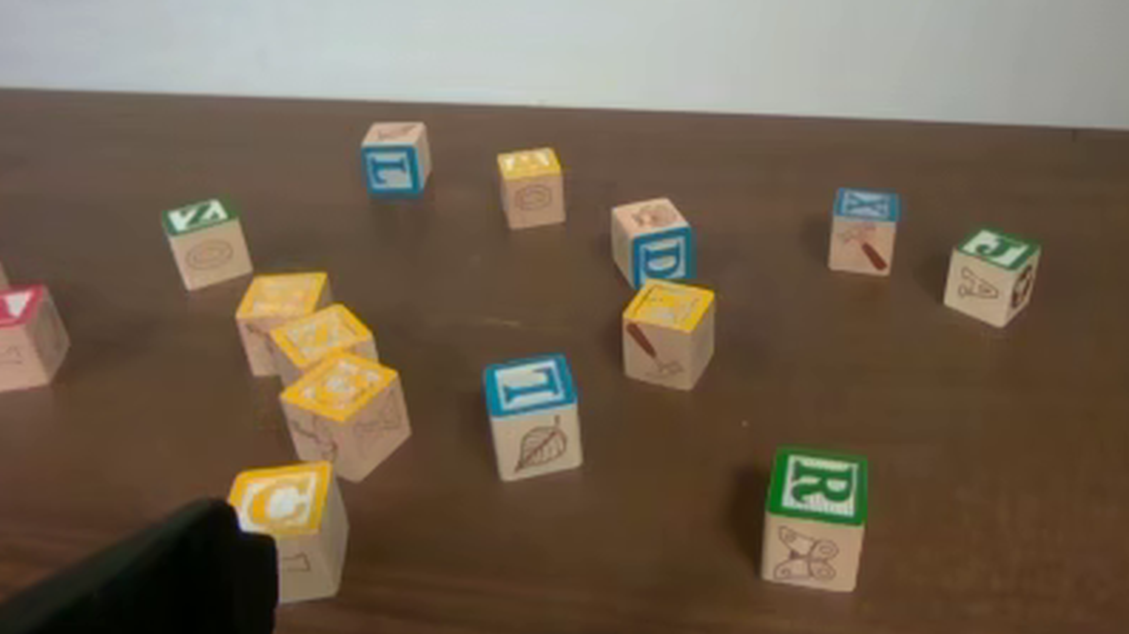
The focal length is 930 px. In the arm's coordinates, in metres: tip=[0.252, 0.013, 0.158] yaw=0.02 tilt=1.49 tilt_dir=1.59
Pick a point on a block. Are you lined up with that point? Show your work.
Block: pixel (282, 496)
Spot straight below the gripper: below the picture
Offset right in the picture ≈ -0.131 m
Offset up in the picture ≈ 0.143 m
Picture right, in the arm's axes = (cos(yaw), sin(yaw)) = (cos(0.02), sin(0.02)) = (1.000, 0.020)
Picture up, in the arm's axes = (-sin(yaw), cos(yaw)) = (-0.020, 1.000)
Move = offset right · picture right + offset up · picture up = -0.131 · (1.000, 0.020) + 0.143 · (-0.020, 1.000) = (-0.134, 0.140) m
Target = tip + move = (0.252, 0.013) + (-0.134, 0.140) = (0.118, 0.153) m
Length of the move = √((-0.134)² + 0.140²) = 0.194 m
Lined up (within 0.02 m)? 0.194 ≥ 0.02, so no
